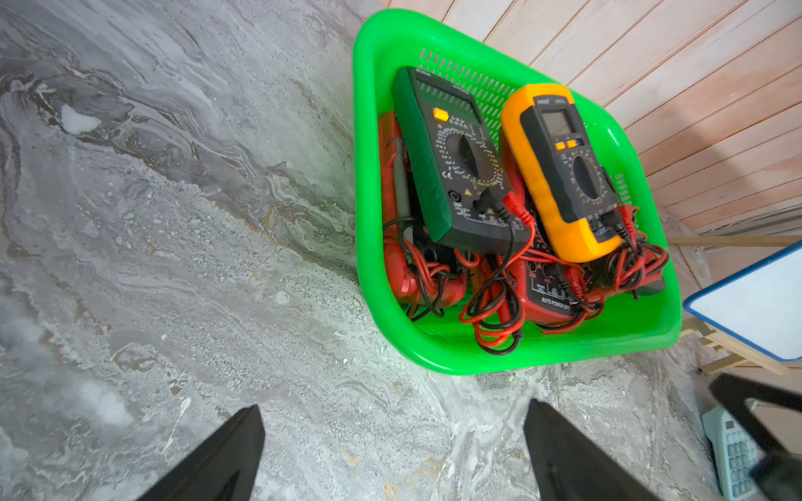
* **lateral move to align with the orange multimeter at 569,185:** 13cm to the right
* **jaw alignment to the dark green multimeter at 455,160:** 4cm to the right; 5cm up
* **Vertical direction from the gripper axis to the orange multimeter at 569,185 in wrist view:** Up
* **forward gap from the jaw tips along the gripper's pointing direction to the dark green multimeter at 455,160:** 15cm
